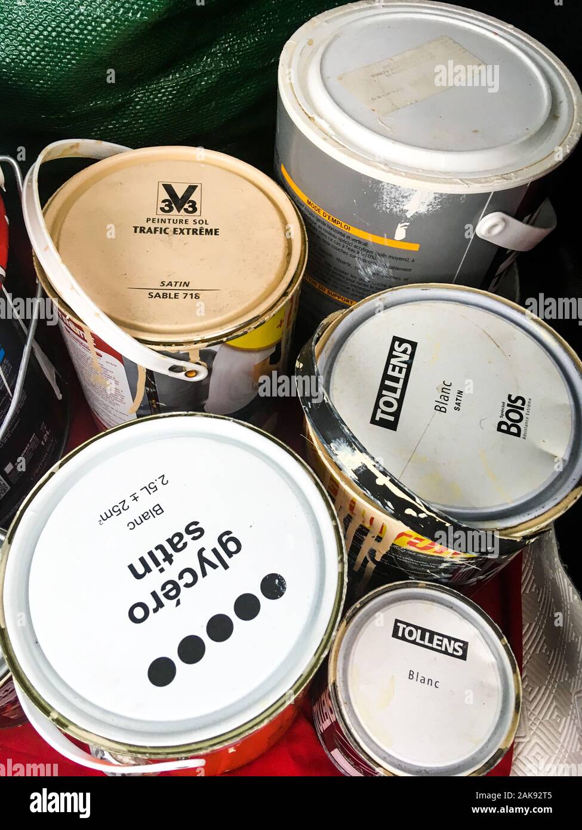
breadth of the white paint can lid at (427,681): 10.1 centimetres.
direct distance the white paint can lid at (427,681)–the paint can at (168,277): 27.6 centimetres.
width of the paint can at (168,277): 16.0 centimetres.
